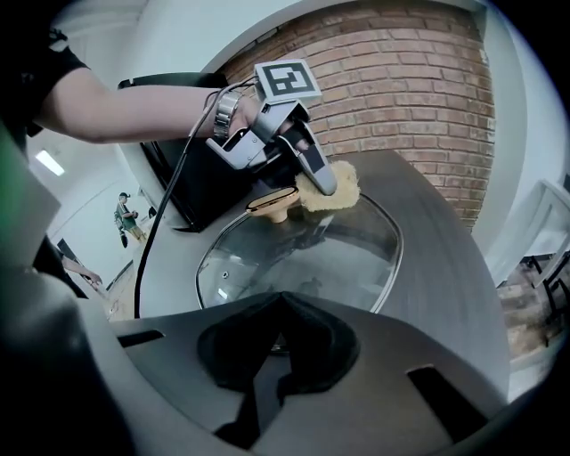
[request] Which one is more in the foreground, the spot at pixel 252,244 or the spot at pixel 397,247?
[reply] the spot at pixel 397,247
[request] I need to know which is nearer the camera, the spot at pixel 240,158 or the spot at pixel 158,241.
[reply] the spot at pixel 240,158
[request] Okay, the spot at pixel 314,204 versus the spot at pixel 354,253: which one's closer to the camera?
[reply] the spot at pixel 354,253
[request] What's the spatial distance between the spot at pixel 354,253 and the spot at pixel 314,204?
[reply] 8.6 cm
[request] Judging from the image, how far is the spot at pixel 398,213 from the spot at pixel 252,244?
[reply] 24.1 cm
[request] Range to the spot at pixel 398,213?
[reply] 16.8 cm
[request] how far is the spot at pixel 158,241 from the spot at pixel 397,247 in real life
[reply] 70.9 cm
